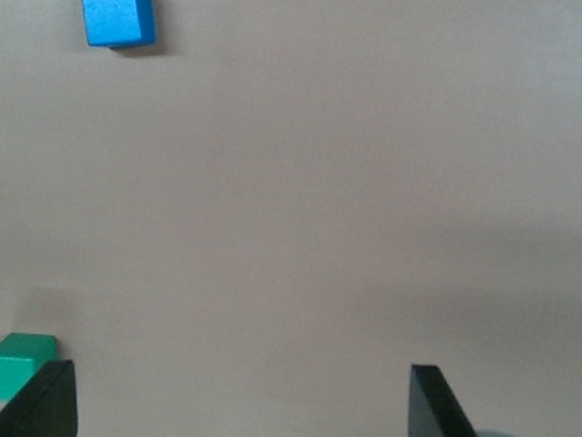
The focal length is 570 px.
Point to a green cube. <19, 365>
